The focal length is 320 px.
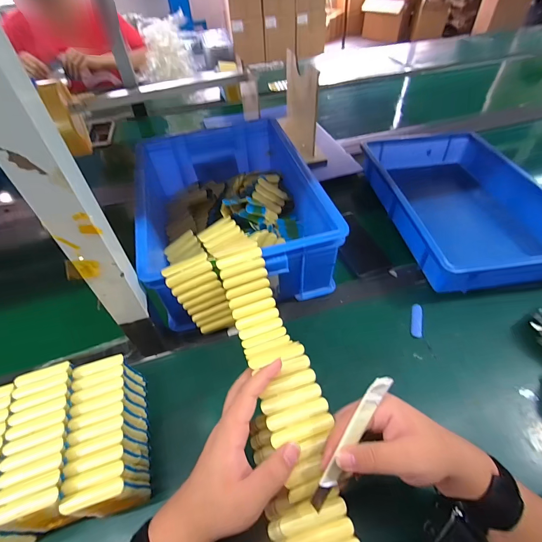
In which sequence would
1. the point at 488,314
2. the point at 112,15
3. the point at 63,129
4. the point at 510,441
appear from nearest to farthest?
the point at 510,441 < the point at 488,314 < the point at 63,129 < the point at 112,15

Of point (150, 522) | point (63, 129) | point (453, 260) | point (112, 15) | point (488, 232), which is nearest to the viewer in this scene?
point (150, 522)

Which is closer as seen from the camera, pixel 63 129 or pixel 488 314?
pixel 488 314

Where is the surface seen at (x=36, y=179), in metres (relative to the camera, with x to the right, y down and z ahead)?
(-0.194, -0.076, 0.261)

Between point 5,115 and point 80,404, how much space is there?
310mm

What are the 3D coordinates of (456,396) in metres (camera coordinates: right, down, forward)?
(0.266, 0.180, 0.453)

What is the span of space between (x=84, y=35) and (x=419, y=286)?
1451mm

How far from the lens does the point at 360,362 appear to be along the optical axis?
477 mm

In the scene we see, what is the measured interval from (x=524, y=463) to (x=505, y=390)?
0.094m

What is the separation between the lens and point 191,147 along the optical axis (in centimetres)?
69.6

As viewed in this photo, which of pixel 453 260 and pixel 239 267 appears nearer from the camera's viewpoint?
pixel 239 267

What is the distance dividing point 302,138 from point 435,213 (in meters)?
0.427

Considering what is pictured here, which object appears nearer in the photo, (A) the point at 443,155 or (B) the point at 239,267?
(B) the point at 239,267

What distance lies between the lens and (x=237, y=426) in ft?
0.921

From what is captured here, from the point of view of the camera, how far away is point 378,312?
535 millimetres

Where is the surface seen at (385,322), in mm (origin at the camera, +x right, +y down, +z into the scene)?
(190, 85, 523)

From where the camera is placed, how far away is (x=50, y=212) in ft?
0.933

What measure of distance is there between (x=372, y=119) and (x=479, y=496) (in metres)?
1.498

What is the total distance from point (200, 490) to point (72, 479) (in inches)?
6.05

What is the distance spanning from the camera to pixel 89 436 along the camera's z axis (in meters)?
0.353

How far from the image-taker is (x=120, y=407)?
1.206 feet

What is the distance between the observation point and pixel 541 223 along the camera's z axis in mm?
628

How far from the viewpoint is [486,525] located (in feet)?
0.941
